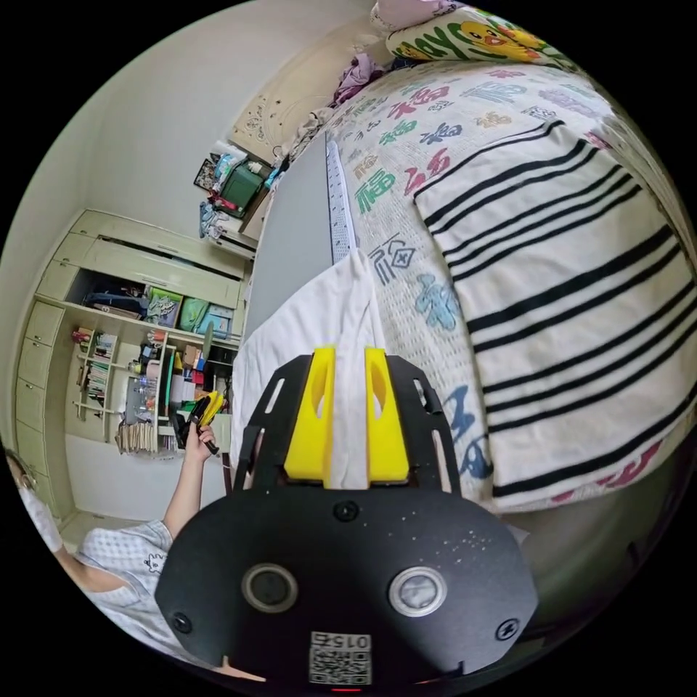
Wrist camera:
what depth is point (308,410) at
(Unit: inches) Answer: ~3.1 inches
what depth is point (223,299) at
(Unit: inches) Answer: ~84.5 inches
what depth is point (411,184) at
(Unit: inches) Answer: ~9.8 inches
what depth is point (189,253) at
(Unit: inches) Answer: ~72.6 inches
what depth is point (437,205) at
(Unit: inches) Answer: ~8.0 inches
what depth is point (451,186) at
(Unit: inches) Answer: ~7.3 inches
